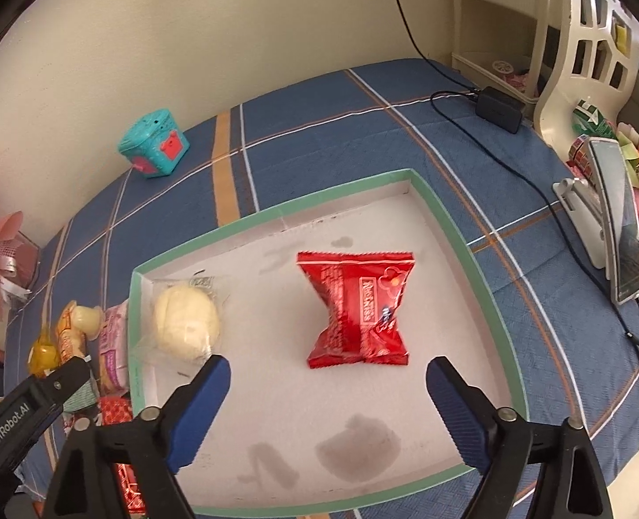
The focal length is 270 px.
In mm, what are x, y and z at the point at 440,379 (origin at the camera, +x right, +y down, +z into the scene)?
(45, 44, 86)

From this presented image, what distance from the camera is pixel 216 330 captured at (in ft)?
0.629

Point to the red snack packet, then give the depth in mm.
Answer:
(359,309), 151 mm

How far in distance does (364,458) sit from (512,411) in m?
0.129

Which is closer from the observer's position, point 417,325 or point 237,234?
point 417,325

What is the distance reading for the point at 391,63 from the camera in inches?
15.76

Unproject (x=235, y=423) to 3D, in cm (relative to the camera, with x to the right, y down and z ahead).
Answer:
(-6.6, 12.6, 17.5)

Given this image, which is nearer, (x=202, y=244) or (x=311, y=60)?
(x=202, y=244)

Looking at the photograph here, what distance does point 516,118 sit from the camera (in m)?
0.245

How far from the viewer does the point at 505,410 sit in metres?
0.061

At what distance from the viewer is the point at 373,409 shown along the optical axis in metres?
0.164

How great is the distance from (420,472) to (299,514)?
0.087 meters

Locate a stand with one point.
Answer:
(585, 218)

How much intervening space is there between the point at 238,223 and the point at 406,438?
21.9 cm

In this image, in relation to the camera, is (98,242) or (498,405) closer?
(498,405)

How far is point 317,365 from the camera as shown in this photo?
183 millimetres

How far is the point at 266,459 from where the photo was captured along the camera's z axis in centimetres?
15.8

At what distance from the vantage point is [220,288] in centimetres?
23.3

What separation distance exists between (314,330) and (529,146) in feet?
1.139
